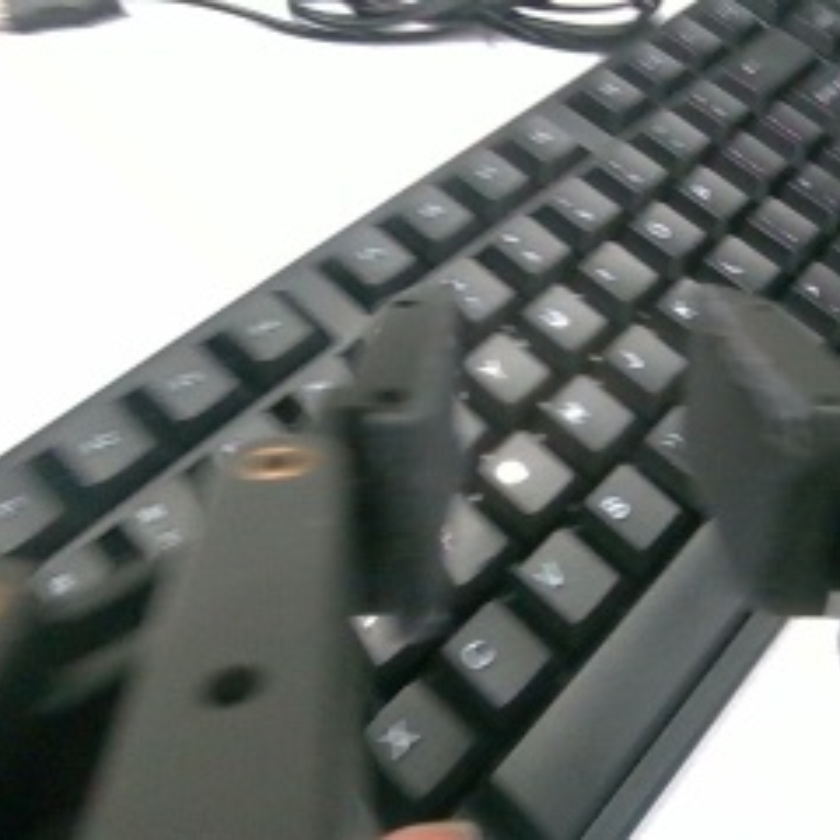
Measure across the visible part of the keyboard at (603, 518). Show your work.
Real size ≈ 12.8 cm
Endpoints: (393, 199), (723, 699)
Size in the image = √((723 − 393)² + (699 − 199)²) = 599 px
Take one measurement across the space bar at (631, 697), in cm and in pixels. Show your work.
Real size ≈ 1.6 cm
Endpoints: (590, 663), (662, 723)
Size in the image = √((662 − 590)² + (723 − 663)²) = 94 px
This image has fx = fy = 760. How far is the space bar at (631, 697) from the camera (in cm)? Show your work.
Depth = focal length × real size / size in the image = 760 × 1.6 / 94 = 12.9 cm
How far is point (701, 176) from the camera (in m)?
0.191
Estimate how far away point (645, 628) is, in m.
0.136
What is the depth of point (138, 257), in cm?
19.0
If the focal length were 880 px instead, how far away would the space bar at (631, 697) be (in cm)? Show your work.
Depth = focal length × real size / size in the image = 880 × 1.6 / 94 = 15.0 cm
